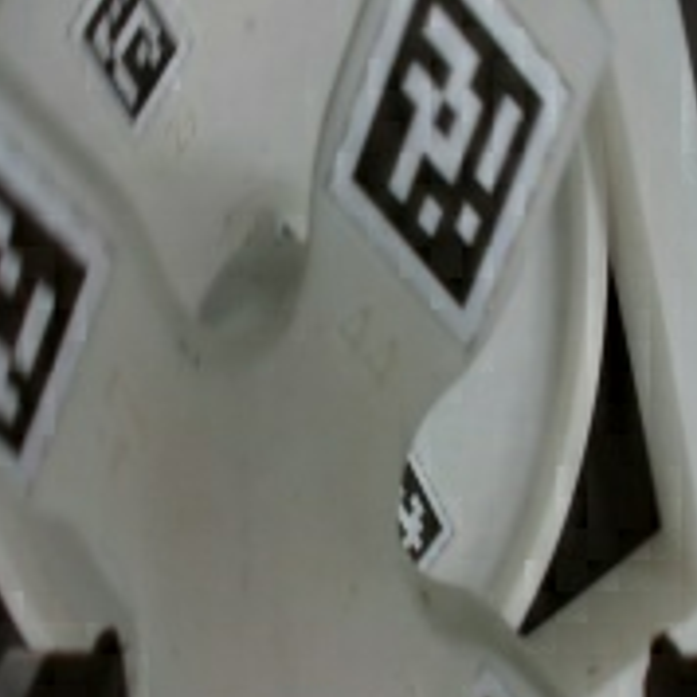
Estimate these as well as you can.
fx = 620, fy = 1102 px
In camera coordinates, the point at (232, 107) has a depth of 7 inches.
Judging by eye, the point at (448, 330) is 3 inches from the camera.
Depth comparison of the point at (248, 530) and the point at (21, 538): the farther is the point at (21, 538).
